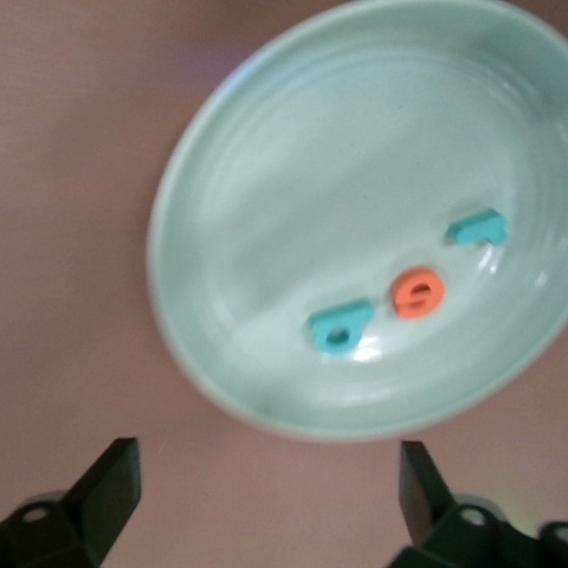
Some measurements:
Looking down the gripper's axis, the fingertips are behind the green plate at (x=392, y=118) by 1.3 in.
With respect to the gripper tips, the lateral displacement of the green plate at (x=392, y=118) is 1.8 in to the right.
